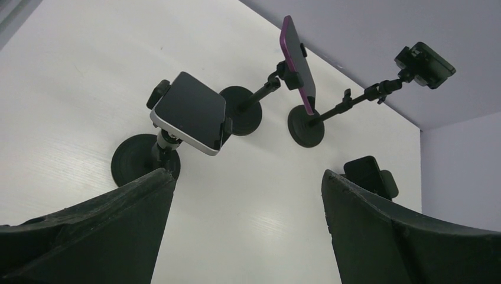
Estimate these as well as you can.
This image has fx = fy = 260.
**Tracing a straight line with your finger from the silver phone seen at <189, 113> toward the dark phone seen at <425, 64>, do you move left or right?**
right

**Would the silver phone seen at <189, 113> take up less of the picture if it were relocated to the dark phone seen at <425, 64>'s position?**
yes

